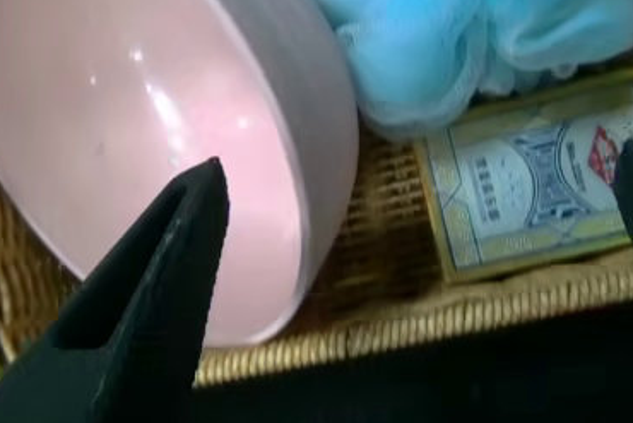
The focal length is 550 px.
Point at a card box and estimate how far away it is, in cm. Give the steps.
Position in the image: (550, 170)
Edge pixels: (539, 94), (581, 254)
Apparent span = √((581 − 539)² + (254 − 94)²) = 165 px
Physical span ≈ 6.0 cm
Depth = focal length × physical span ÷ apparent span = 550 × 6.0 ÷ 165 = 20.0 cm
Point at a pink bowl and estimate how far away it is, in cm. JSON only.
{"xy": [130, 88], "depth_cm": 20.2}
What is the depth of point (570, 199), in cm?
19.7
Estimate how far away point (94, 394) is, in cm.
6.5
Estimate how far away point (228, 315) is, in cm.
17.7
